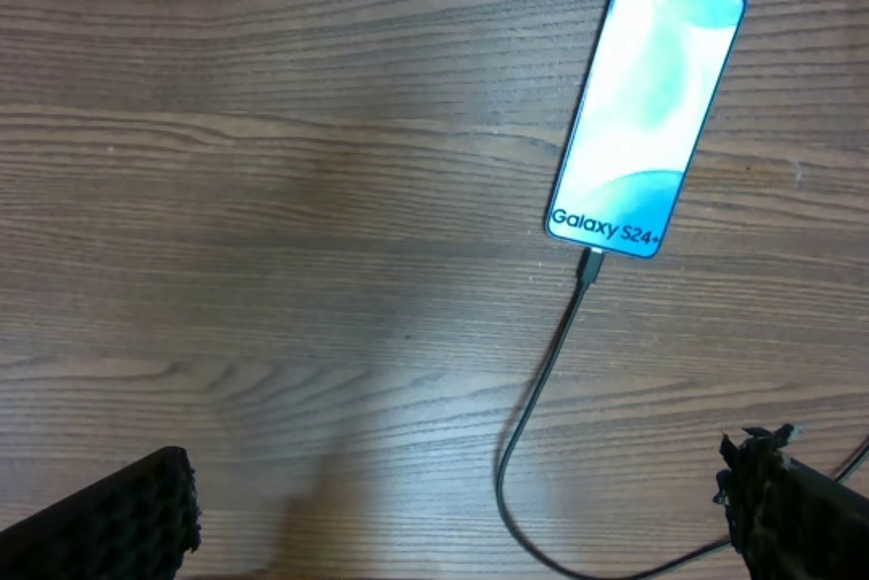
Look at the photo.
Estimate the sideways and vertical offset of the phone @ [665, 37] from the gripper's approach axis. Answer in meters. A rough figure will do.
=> 0.12 metres right, 0.07 metres up
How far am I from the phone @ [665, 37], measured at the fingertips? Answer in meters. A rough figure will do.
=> 0.29 metres
